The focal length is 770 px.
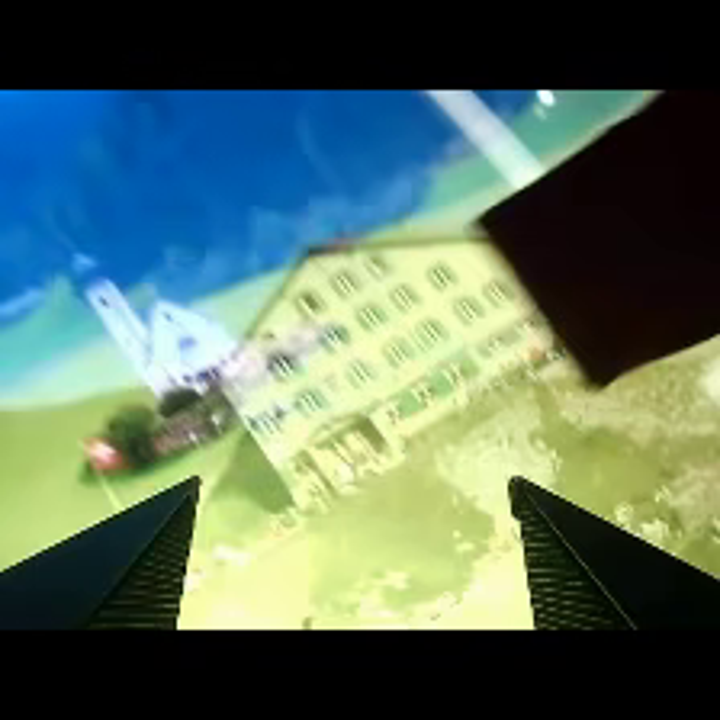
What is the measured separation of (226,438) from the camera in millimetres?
482

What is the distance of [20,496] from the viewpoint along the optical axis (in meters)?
0.458

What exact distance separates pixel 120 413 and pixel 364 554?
17.6 centimetres

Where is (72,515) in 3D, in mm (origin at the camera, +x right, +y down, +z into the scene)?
(-155, 85, 455)

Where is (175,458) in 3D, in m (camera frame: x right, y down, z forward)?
(-0.099, 0.053, 0.475)

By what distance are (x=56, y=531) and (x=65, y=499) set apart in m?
0.020

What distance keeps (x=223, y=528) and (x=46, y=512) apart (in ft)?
0.343

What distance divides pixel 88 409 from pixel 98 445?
0.025 metres

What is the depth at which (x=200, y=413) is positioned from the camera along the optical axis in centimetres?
48.9

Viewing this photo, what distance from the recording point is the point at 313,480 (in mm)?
472

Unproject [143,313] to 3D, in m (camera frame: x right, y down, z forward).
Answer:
(-0.129, -0.040, 0.516)

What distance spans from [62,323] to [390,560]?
10.32 inches

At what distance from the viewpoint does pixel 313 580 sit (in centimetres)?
44.5

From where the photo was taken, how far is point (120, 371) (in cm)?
49.9

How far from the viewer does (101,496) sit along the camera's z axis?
1.514 feet

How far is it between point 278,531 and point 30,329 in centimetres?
21.2

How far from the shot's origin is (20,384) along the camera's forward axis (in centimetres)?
49.0

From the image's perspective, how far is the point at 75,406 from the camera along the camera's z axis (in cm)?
48.7
